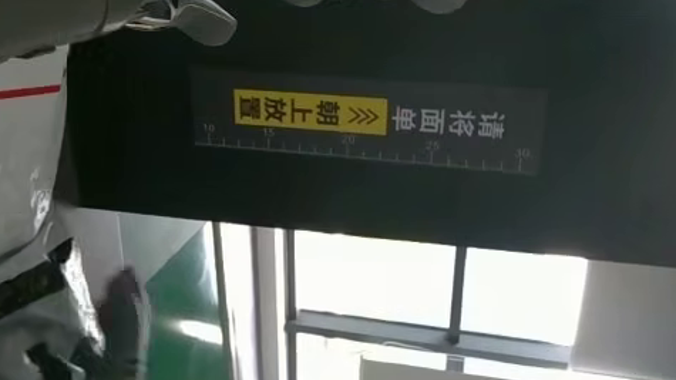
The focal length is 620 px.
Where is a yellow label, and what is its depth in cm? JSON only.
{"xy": [266, 108], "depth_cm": 35.2}
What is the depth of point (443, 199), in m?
0.346
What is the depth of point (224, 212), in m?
0.376
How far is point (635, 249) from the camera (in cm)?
33.3
